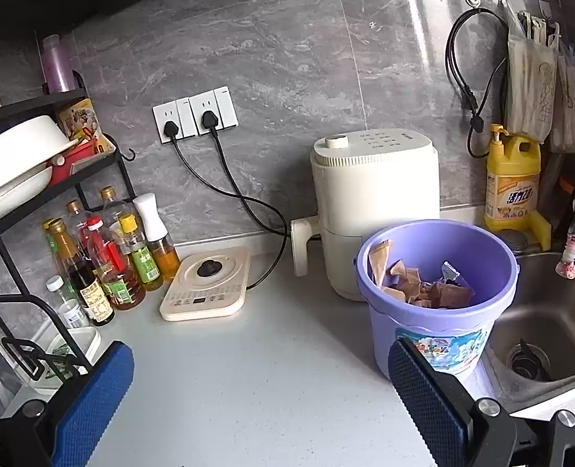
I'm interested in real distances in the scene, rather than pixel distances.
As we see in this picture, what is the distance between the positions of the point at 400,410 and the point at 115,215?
0.662 meters

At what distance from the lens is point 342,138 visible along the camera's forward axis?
0.492 metres

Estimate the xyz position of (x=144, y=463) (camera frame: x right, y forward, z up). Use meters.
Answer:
(-0.181, 0.311, -0.301)

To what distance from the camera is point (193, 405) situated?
1.310 ft

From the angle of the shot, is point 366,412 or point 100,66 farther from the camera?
point 100,66

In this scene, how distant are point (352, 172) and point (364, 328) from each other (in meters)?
0.239

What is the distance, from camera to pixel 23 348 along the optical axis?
0.460 m

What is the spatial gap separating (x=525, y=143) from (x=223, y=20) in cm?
68.2

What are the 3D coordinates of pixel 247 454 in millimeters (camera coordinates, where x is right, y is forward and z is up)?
(-43, 323, -267)

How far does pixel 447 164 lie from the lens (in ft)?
2.112

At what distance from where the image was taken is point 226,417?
0.376 metres

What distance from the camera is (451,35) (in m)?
0.509

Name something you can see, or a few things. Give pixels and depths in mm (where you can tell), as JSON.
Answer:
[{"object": "wall tiles", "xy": [285, 47], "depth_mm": 558}, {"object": "lilac bucket", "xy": [438, 304]}, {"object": "bench", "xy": [259, 383], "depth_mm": 425}, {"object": "yellow detergent bottle", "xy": [512, 178], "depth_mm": 559}]

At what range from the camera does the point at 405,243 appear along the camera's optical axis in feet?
1.393

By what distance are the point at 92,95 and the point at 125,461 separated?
2.419ft

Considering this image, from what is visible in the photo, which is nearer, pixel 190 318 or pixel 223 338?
pixel 223 338

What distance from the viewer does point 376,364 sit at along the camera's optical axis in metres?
0.417

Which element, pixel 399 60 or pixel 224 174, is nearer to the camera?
pixel 399 60
